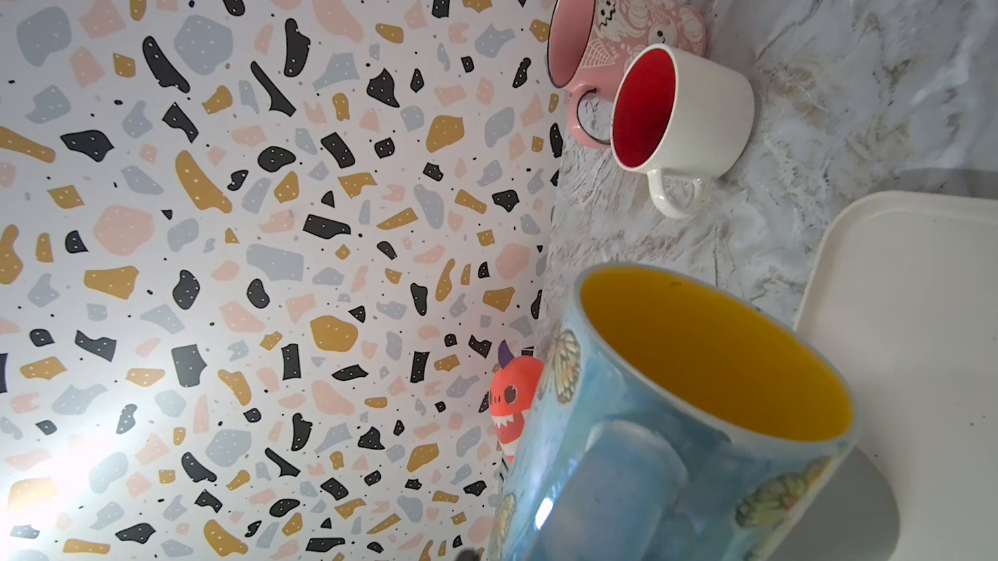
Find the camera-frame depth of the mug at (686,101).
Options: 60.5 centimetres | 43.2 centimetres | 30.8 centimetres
30.8 centimetres
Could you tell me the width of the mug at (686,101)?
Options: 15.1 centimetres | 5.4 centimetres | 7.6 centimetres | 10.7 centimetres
10.7 centimetres
